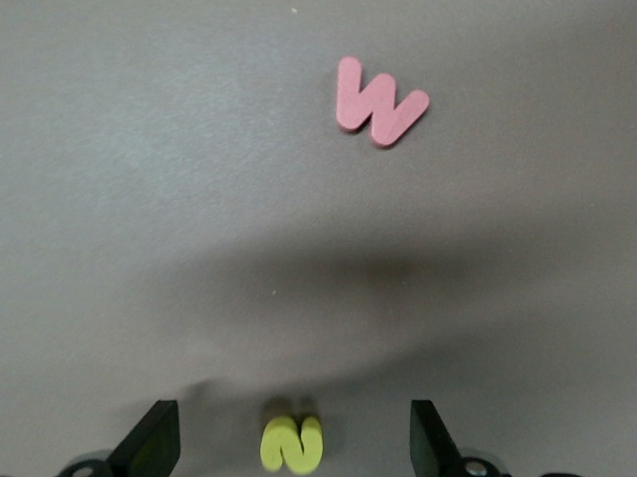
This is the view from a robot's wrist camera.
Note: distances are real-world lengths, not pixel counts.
line length pixel (14,370) to pixel (435,36) = 0.208 m
pixel (14,370) depth estimate = 0.166 m
Euclidean distance pixel (259,71) to pixel (627,63) = 0.144 m
depth of pixel (550,242) = 0.173 m
